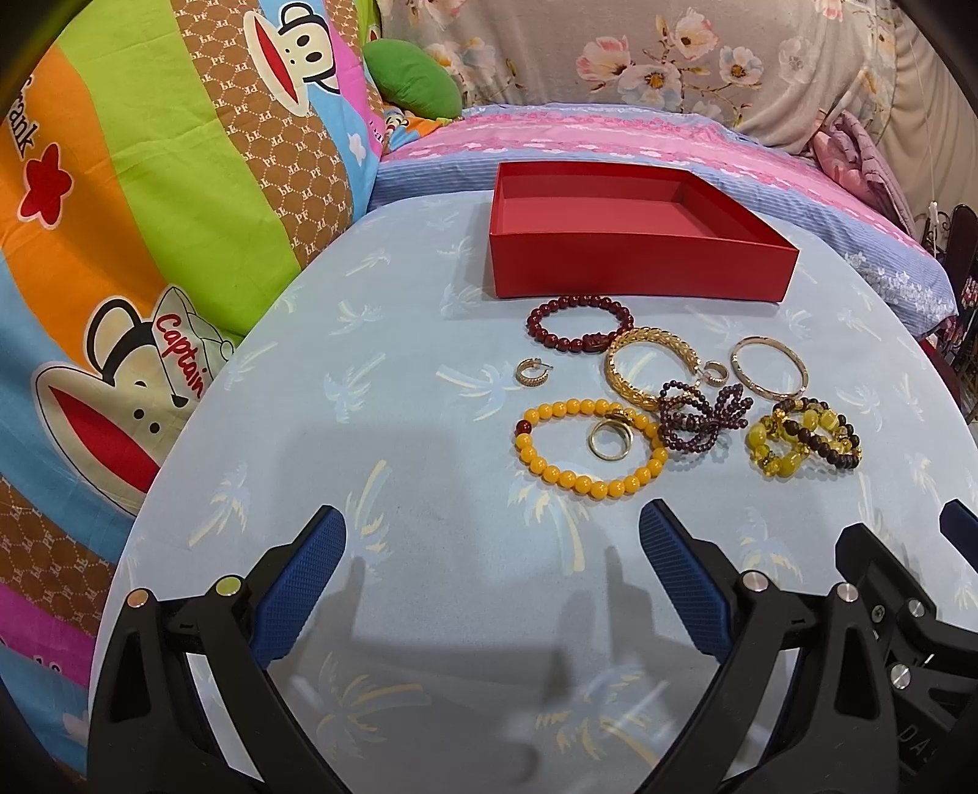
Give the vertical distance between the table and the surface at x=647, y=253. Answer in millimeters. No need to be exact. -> 37 millimeters
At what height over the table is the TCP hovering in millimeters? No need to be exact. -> 25 millimeters
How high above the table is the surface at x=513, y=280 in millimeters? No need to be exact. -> 16 millimeters
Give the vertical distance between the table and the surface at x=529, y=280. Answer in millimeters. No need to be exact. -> 16 millimeters
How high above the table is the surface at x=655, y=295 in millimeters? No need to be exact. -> 0 millimeters
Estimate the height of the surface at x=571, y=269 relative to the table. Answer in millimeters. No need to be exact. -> 24 millimeters
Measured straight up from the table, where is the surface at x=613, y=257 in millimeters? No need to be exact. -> 33 millimeters
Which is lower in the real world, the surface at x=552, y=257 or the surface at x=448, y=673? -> The surface at x=448, y=673
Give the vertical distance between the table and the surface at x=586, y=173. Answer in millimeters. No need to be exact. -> 34 millimeters
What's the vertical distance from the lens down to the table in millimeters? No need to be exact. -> 145 millimeters
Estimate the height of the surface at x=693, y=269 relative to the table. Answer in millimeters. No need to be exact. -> 27 millimeters
